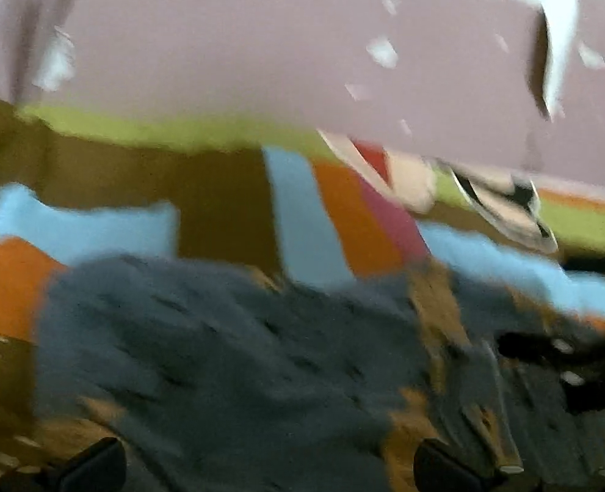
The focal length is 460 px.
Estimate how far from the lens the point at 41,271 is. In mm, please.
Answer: 234mm
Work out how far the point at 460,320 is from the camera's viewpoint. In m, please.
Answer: 0.294m
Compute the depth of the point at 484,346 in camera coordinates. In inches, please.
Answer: 10.2in
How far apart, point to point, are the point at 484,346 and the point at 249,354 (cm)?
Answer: 15.0cm
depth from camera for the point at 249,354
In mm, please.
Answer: 200mm
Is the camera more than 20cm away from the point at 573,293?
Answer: yes
